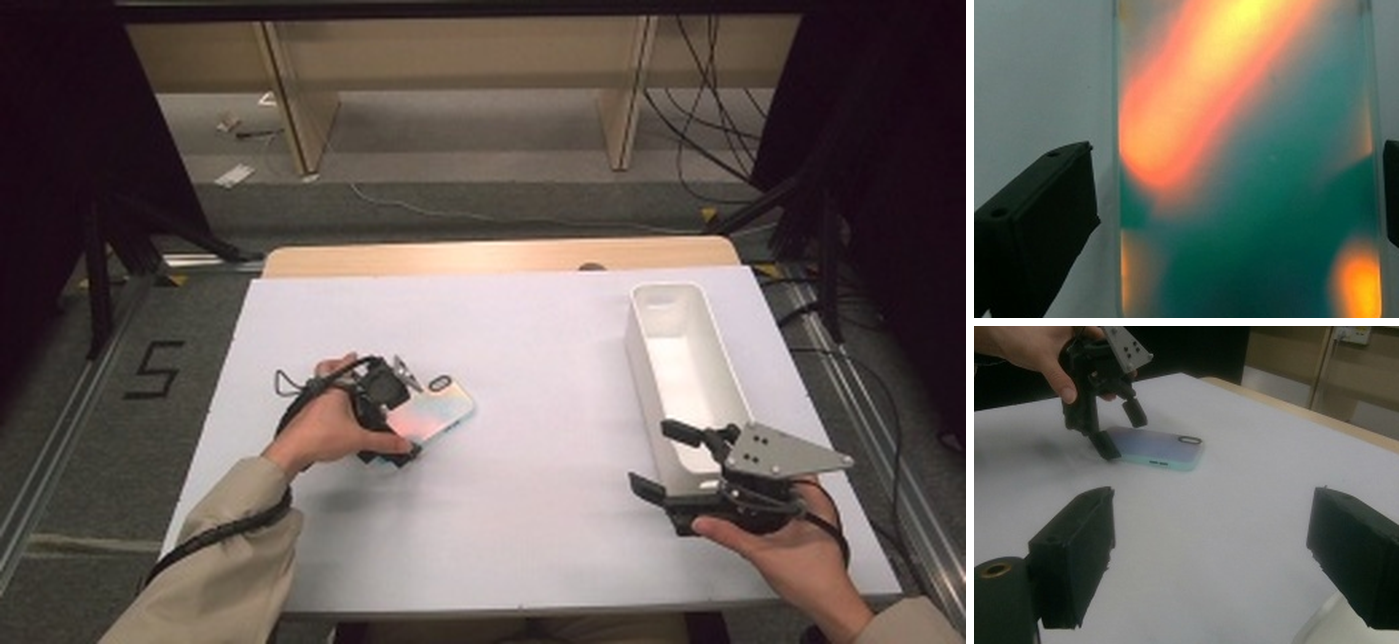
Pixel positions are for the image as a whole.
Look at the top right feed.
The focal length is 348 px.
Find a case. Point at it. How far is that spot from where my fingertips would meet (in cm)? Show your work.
Where the fingertips would meet: at (1238, 157), depth ≈ 11.4 cm
Case: at (1246, 141), depth ≈ 10.8 cm
Ahead = object depth - fingertip depth = 10.8 - 11.4 = -0.6 cm
Right of the fingertips ≈ 0.2 cm
Down from the fingertips ≈ -0.5 cm
Straight-line distance = sqrt(ahead^2 + right^2 + down^2) = sqrt((-0.6)^2 + 0.2^2 + (-0.5)^2) = 0.8 cm
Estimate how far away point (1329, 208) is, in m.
0.093
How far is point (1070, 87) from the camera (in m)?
0.116
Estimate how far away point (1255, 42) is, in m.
0.110
